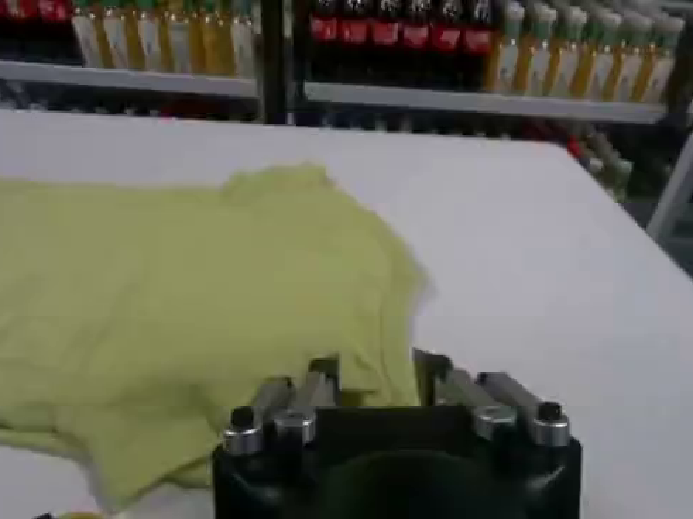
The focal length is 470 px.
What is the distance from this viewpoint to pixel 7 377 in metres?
0.290

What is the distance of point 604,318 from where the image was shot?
36.6 cm

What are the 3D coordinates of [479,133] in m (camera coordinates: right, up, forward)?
(0.375, 0.355, 1.306)

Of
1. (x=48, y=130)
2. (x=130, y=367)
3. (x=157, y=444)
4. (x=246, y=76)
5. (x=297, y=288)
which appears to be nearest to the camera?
(x=157, y=444)

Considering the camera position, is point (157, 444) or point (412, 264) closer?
point (157, 444)

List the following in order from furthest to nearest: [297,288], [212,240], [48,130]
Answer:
[48,130]
[212,240]
[297,288]

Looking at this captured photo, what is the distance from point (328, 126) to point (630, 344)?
3.589ft

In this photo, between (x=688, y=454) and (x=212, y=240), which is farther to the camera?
(x=212, y=240)

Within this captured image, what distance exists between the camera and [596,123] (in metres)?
1.345

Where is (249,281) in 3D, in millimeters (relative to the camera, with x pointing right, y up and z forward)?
(-78, -18, 381)

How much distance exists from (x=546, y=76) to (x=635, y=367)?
96.6cm

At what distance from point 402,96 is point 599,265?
0.799 meters

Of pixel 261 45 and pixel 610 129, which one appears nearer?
pixel 261 45

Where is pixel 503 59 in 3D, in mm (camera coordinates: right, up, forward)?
(367, 466, 1080)

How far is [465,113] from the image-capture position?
1.335 m

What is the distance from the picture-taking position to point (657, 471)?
25.5 centimetres

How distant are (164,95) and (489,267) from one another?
3.922 feet

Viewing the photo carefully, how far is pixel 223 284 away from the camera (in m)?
0.376

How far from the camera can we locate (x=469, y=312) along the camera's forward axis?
0.366 m

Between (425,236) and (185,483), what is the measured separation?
0.303m

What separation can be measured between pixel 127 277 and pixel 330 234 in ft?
0.573

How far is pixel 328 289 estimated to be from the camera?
37.5 cm

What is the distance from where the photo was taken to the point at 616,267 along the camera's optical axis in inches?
16.84
